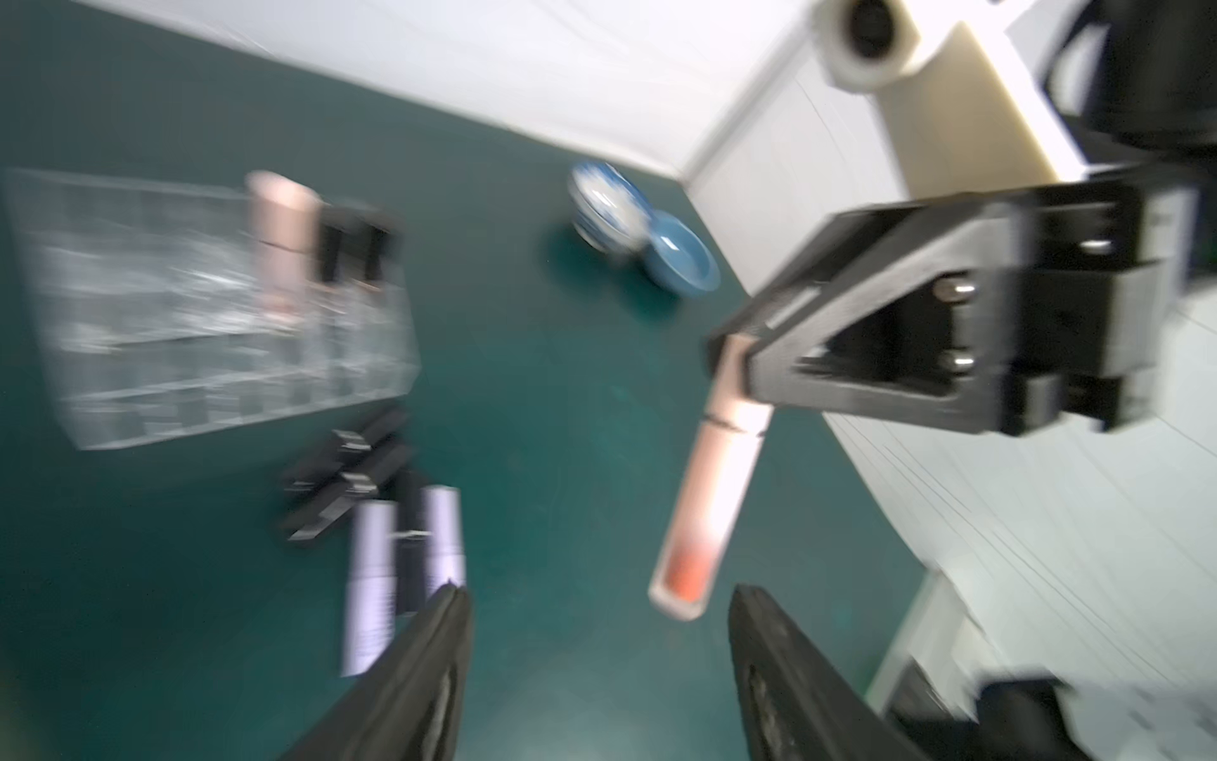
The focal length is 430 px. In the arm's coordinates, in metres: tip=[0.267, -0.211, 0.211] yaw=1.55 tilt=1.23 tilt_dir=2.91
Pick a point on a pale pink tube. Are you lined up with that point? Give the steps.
Pale pink tube: at (729, 442)
Where the gripper would land, going straight down: (407, 691)
Error right in the picture ≈ 0.040 m
Error up in the picture ≈ 0.048 m
Picture right, in the arm's axes = (cos(yaw), sin(yaw)) = (cos(1.55), sin(1.55)) = (0.021, 1.000)
Picture up, in the arm's axes = (-sin(yaw), cos(yaw)) = (-1.000, 0.021)
Move = error right · picture right + error up · picture up = 0.040 · (0.021, 1.000) + 0.048 · (-1.000, 0.021) = (-0.047, 0.041) m
New position = tip + move = (0.267, -0.211) + (-0.047, 0.041) = (0.220, -0.170) m
Distance to move = √((-0.047)² + 0.041²) = 0.062 m
Lined up (within 0.02 m)? 0.062 ≥ 0.02, so no
